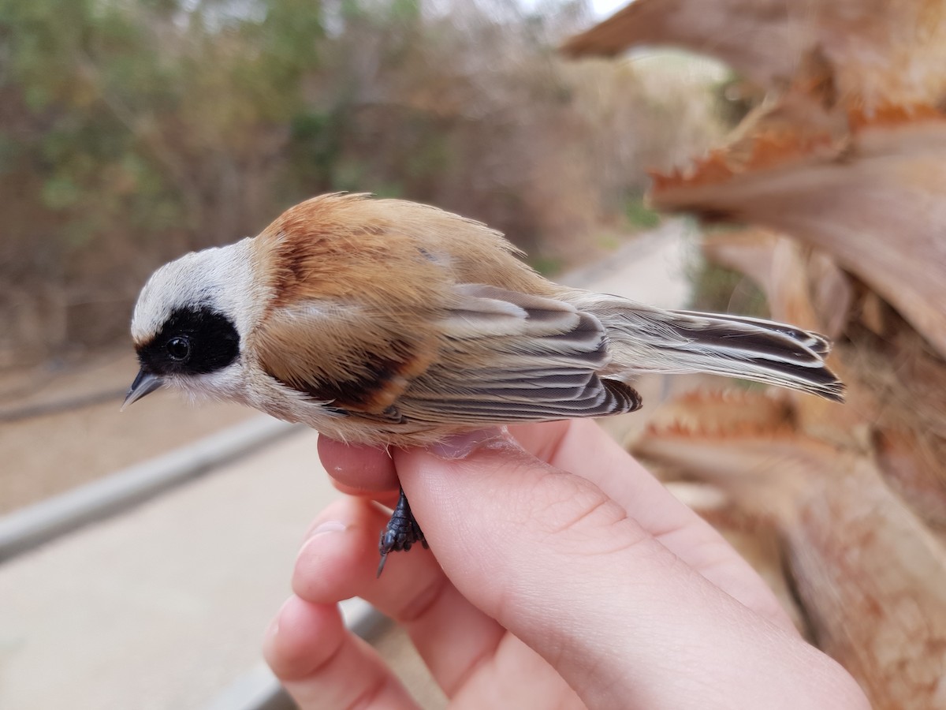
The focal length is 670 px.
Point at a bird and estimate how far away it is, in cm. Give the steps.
Position in the image: (424, 335)
Opposite edges: (134, 312), (838, 380)
Size in pixels = sqrt((838 - 134)^2 + (380 - 312)^2) = 707 px
Physical size: about 10.5 cm
Depth = focal length * physical size / size in pixels = 670 * 10.5 / 707 = 10.0 cm
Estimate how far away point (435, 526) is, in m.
0.096
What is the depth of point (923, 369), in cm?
11.3
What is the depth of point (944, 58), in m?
0.106
